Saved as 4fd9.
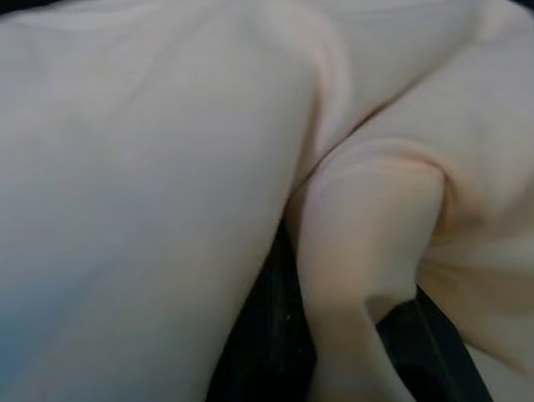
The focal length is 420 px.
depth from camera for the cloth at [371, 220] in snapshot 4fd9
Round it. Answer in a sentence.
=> The depth of the cloth at [371, 220] in snapshot 4fd9 is 6 cm.
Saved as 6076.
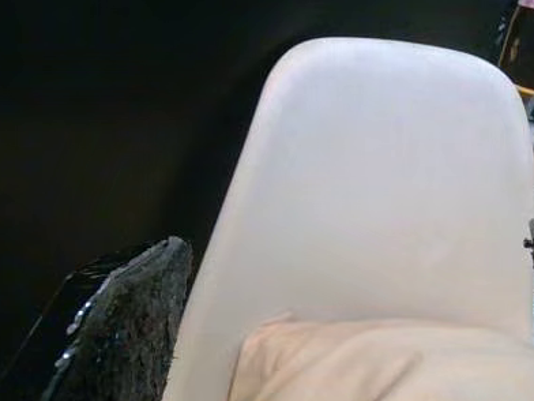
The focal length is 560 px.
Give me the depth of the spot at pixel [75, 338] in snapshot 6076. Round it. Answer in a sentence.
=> The range from the camera to the spot at pixel [75, 338] in snapshot 6076 is 7 cm.
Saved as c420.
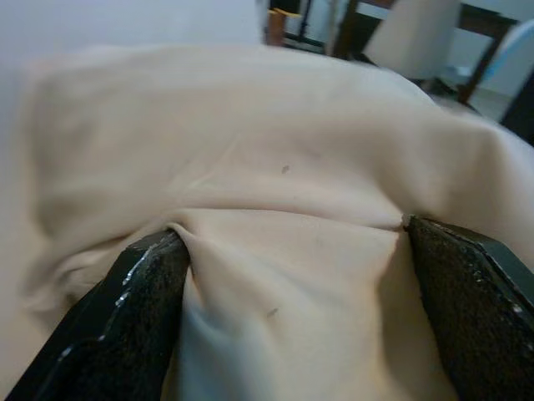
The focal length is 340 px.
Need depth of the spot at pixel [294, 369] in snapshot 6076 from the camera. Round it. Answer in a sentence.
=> The distance from the camera to the spot at pixel [294, 369] in snapshot 6076 is 46 cm.
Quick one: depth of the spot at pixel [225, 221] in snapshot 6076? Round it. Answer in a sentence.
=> From the lens, the spot at pixel [225, 221] in snapshot 6076 is about 42 cm away.
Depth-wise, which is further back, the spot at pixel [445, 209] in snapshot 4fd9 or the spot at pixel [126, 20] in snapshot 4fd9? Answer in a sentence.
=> Of the spot at pixel [445, 209] in snapshot 4fd9 and the spot at pixel [126, 20] in snapshot 4fd9, the one with the larger depth is the spot at pixel [126, 20] in snapshot 4fd9.
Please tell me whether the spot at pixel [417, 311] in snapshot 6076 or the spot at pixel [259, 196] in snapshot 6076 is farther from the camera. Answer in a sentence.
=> Seen from the camera, of the spot at pixel [417, 311] in snapshot 6076 and the spot at pixel [259, 196] in snapshot 6076 the further one is the spot at pixel [417, 311] in snapshot 6076.
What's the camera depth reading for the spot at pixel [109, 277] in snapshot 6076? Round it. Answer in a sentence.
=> The distance from the camera to the spot at pixel [109, 277] in snapshot 6076 comes out to 8 cm.
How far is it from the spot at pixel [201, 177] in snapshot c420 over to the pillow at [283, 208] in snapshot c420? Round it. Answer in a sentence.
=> The distance from the spot at pixel [201, 177] in snapshot c420 to the pillow at [283, 208] in snapshot c420 is 3 cm.
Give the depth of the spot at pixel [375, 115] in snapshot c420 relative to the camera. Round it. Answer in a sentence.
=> The range from the camera to the spot at pixel [375, 115] in snapshot c420 is 12 cm.
